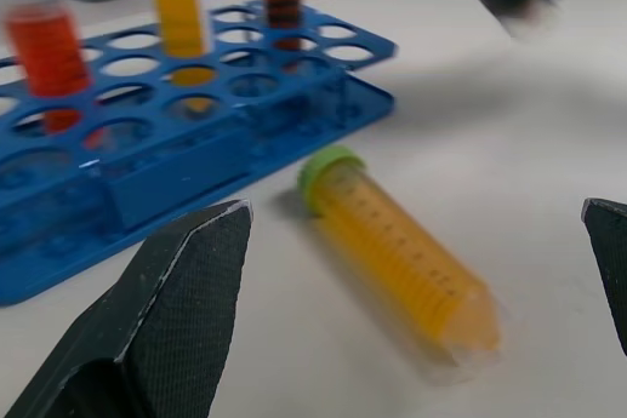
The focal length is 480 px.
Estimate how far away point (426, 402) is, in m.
0.16
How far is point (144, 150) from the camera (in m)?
0.20
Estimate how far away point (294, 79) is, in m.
0.26
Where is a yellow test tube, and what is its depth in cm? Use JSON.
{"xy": [435, 297], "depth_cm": 17.0}
